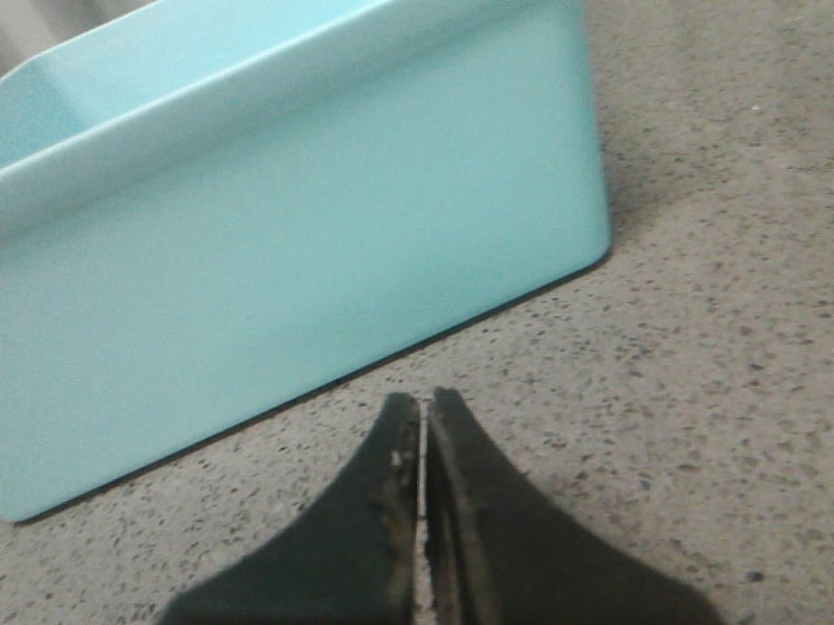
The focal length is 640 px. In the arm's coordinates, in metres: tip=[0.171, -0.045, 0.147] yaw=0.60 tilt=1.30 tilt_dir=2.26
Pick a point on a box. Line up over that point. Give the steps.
Box: at (288, 248)
Where the gripper would land: (474, 595)
Error right in the picture ~ -0.033 m
Error up in the picture ~ 0.072 m
Picture right, in the arm's axes = (cos(yaw), sin(yaw)) = (cos(0.60), sin(0.60)) = (0.825, 0.565)
Picture up, in the arm's axes = (-sin(yaw), cos(yaw)) = (-0.565, 0.825)
Move = error right * picture right + error up * picture up = -0.033 * (0.825, 0.565) + 0.072 * (-0.565, 0.825) = (-0.068, 0.041) m
Goal = tip + move = (0.171, -0.045) + (-0.068, 0.041) = (0.103, -0.004) m
Length of the move = sqrt((-0.068)**2 + 0.041**2) = 0.079 m
Lined up before the move (within 0.02 m)? 0.079 >= 0.02, so no
